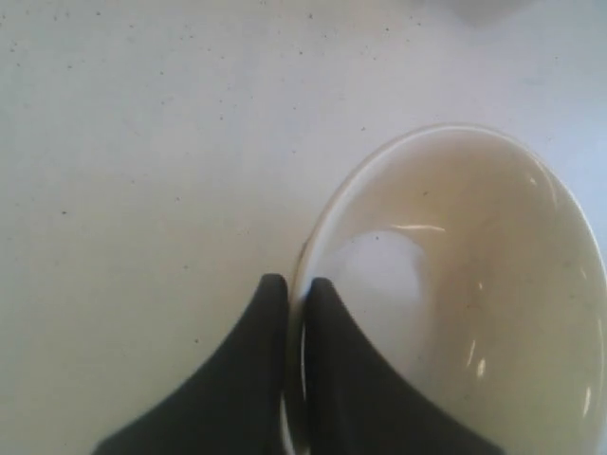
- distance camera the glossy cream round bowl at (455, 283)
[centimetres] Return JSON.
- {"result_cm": 20.1}
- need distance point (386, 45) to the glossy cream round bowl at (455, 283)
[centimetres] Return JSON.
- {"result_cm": 11.4}
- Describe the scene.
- A glossy, cream-coloured round bowl sits at the right of the view, partly cut off by the frame. Dark gripper fingers reach in from the bottom edge on either side of its rim. The pale surface around it is dotted with small dark specks.
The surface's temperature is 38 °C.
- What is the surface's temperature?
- 38 °C
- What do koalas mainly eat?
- Koalas mainly eat eucalyptus leaves.
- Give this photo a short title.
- Cream bowl at the gripper
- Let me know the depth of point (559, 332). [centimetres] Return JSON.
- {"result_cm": 18.0}
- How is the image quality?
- Slightly soft, with muted light
